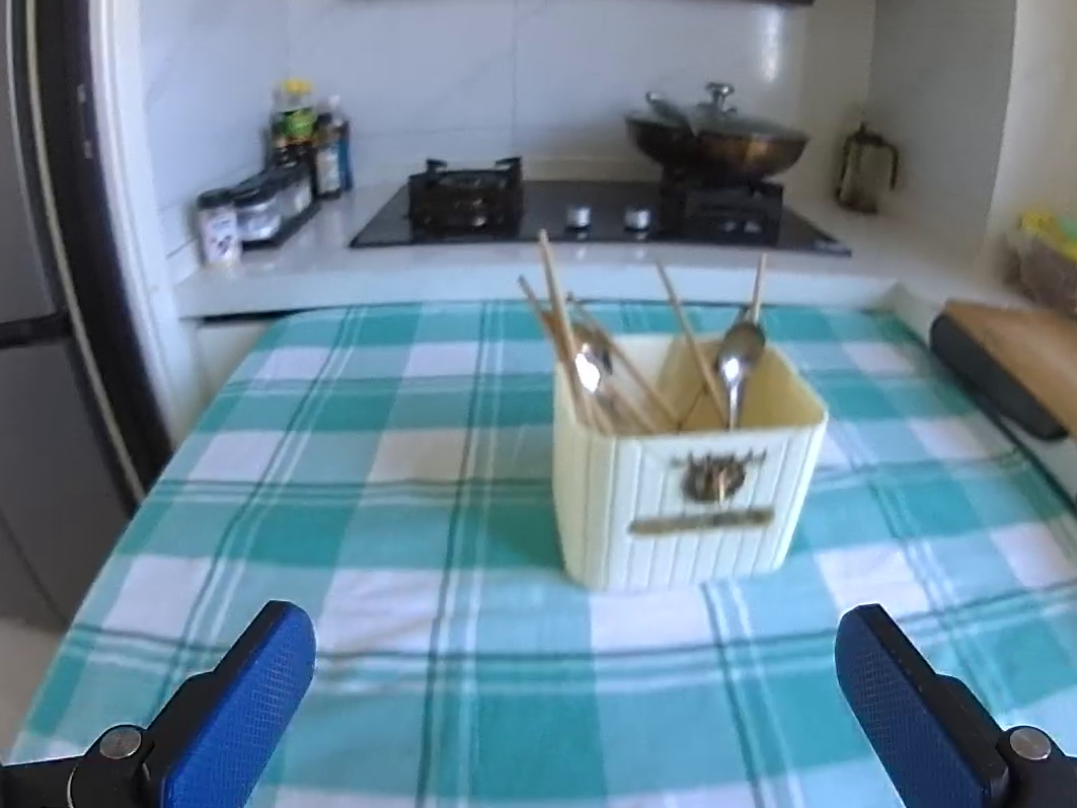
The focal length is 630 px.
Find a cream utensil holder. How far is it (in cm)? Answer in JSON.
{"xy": [703, 502], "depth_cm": 36.7}
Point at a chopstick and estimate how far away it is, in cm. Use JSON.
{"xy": [719, 411], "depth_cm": 43.6}
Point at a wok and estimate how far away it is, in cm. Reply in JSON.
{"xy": [708, 140], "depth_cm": 84.7}
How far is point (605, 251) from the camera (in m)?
0.819
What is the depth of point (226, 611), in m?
0.369
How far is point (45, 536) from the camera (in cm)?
89.9
